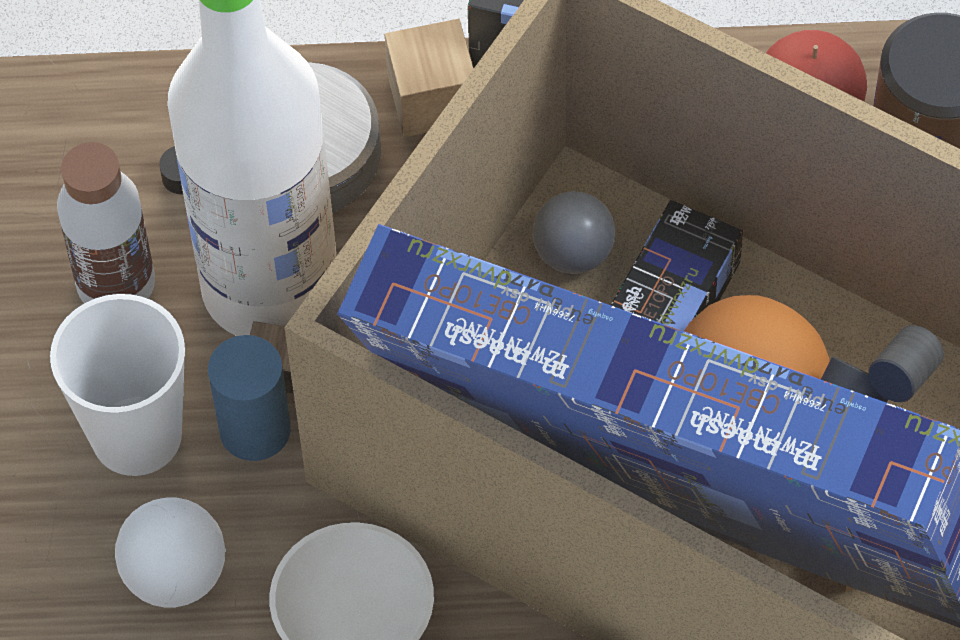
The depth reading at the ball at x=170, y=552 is 1.7 meters.
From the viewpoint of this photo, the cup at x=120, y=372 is 1.8 meters away.
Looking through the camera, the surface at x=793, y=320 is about 1.8 meters away.
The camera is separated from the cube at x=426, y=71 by 1.9 meters.
